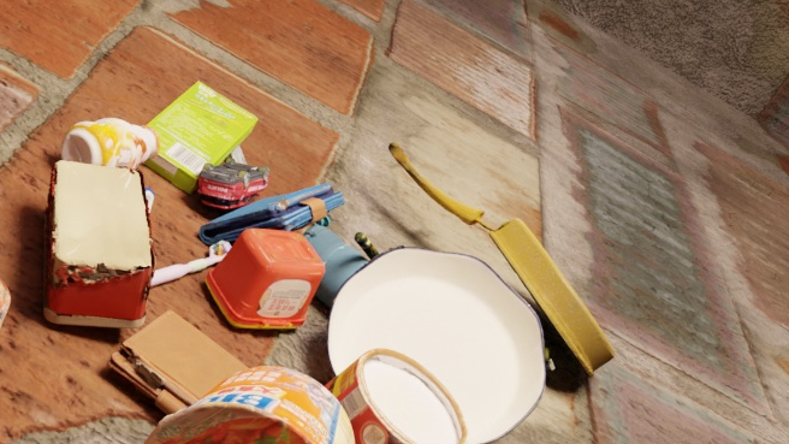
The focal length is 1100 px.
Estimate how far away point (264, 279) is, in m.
0.996
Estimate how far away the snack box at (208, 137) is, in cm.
122.3
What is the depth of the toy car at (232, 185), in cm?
117.9
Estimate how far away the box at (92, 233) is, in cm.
94.2
